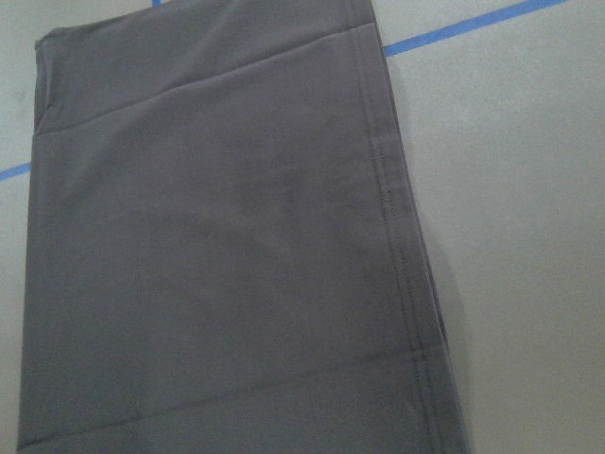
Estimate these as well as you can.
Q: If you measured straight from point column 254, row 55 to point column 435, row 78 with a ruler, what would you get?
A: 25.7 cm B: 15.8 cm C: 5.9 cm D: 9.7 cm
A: B: 15.8 cm
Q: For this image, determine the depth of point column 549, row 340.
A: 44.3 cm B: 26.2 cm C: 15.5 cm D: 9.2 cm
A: B: 26.2 cm
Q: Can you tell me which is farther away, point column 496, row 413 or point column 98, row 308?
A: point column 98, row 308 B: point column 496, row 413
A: A: point column 98, row 308
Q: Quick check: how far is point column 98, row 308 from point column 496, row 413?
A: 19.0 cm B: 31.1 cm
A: B: 31.1 cm
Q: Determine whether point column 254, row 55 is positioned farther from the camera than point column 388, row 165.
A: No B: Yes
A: B: Yes
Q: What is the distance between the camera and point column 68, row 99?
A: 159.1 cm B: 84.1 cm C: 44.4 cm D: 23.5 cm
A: C: 44.4 cm
